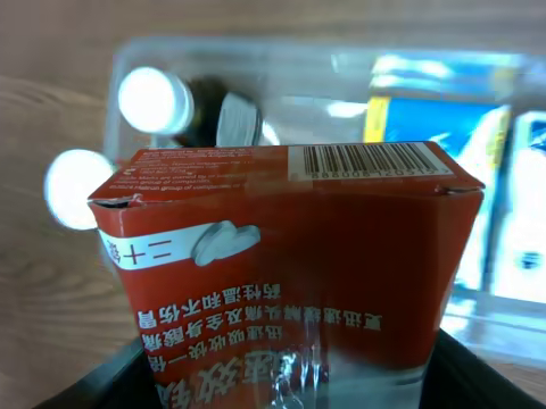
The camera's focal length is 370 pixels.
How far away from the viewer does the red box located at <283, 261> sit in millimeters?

63 millimetres.

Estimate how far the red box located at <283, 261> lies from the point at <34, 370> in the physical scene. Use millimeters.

363 millimetres.

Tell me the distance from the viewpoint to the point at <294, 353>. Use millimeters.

73 millimetres.

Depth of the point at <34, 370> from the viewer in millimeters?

328 millimetres.

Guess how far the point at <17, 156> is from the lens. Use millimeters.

302 millimetres.

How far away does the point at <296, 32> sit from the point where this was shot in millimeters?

236 millimetres.

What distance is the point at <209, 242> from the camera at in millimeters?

61 millimetres.

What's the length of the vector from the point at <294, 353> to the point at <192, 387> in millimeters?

21 millimetres.

